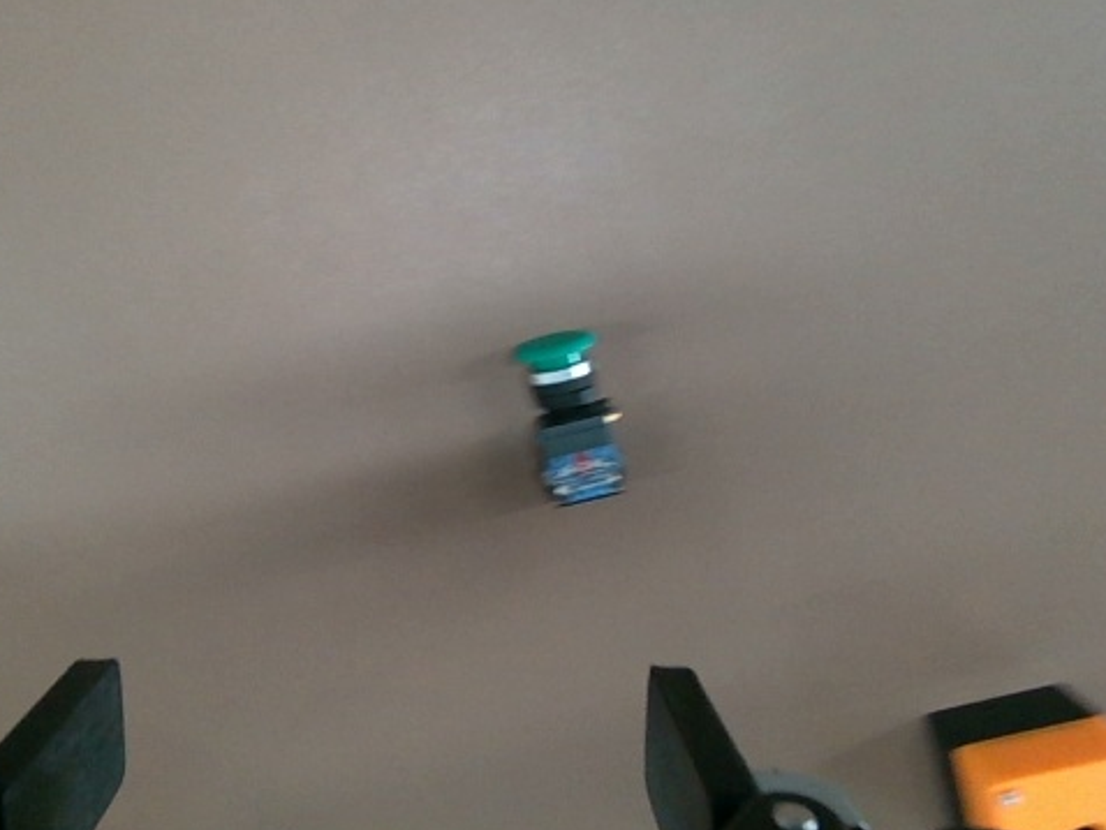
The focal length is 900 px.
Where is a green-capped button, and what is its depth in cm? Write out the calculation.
Position in the image: (556, 350)
Opposite edges: (519, 362), (595, 341)
Span in the image = √((595 - 519)² + (362 - 341)²) = 79 px
Real span ≈ 3.7 cm
Distance from the camera = focal length × real span / span in the image = 900 × 3.7 / 79 = 42.2 cm
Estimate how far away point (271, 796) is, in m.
0.481
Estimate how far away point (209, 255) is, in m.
0.444
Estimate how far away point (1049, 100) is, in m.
0.417
